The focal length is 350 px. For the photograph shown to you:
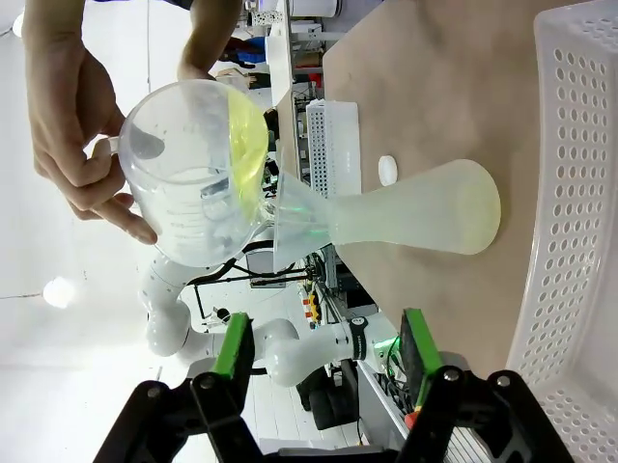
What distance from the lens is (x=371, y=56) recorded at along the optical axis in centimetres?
58.5

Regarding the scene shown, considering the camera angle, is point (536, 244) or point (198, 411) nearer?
point (198, 411)

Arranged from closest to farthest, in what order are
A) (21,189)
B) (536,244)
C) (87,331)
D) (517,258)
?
(536,244) → (517,258) → (21,189) → (87,331)

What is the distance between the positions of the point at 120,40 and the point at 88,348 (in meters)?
4.246

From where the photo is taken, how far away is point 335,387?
2.889m

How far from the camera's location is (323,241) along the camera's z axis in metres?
0.315

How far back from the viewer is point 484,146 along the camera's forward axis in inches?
13.02

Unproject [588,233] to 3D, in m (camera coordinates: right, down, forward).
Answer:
(0.192, -0.001, 0.188)

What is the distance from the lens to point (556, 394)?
21.8cm

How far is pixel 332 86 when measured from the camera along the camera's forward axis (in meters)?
0.858

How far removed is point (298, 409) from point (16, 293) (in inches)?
181.93

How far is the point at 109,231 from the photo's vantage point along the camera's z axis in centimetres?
424.3

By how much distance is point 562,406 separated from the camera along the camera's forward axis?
0.682ft

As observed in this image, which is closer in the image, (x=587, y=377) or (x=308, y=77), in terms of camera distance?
(x=587, y=377)

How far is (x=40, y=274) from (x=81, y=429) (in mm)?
2552

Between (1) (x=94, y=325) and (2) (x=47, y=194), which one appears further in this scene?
(1) (x=94, y=325)

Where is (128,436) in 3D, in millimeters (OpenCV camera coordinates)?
(-48, 52, 72)

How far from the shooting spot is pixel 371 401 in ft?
3.679

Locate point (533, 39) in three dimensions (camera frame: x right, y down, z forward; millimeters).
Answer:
(194, -171, 225)

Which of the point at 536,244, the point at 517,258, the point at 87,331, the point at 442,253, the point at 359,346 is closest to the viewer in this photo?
the point at 536,244

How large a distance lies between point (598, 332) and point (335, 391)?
9.636 ft

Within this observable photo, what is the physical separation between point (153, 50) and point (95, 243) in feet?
8.980

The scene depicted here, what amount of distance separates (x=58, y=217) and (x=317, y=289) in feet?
13.126
